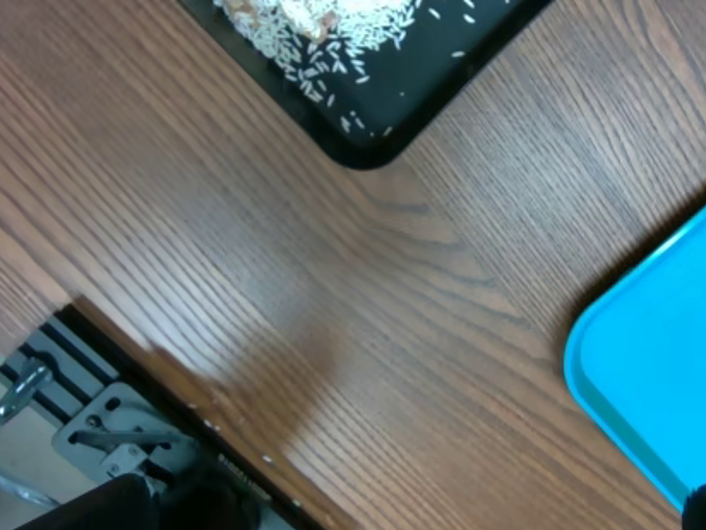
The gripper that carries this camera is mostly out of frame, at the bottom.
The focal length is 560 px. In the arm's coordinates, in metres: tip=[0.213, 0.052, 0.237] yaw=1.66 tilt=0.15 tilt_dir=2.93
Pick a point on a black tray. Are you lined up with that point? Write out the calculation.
Black tray: at (417, 76)
Going straight down, the gripper lands at: (403, 235)
Error right in the picture ≈ 0.007 m
Error up in the picture ≈ 0.089 m
Picture right, in the arm's axes = (cos(yaw), sin(yaw)) = (cos(1.66), sin(1.66)) = (-0.089, 0.996)
Picture up, in the arm's axes = (-sin(yaw), cos(yaw)) = (-0.996, -0.089)
Move = error right × picture right + error up × picture up = 0.007 × (-0.089, 0.996) + 0.089 × (-0.996, -0.089) = (-0.089, -0.001) m
Target = tip + move = (0.213, 0.052) + (-0.089, -0.001) = (0.124, 0.051) m
Length of the move = √((-0.089)² + (-0.001)²) = 0.089 m
Lined up (within 0.02 m)? 0.089 ≥ 0.02, so no
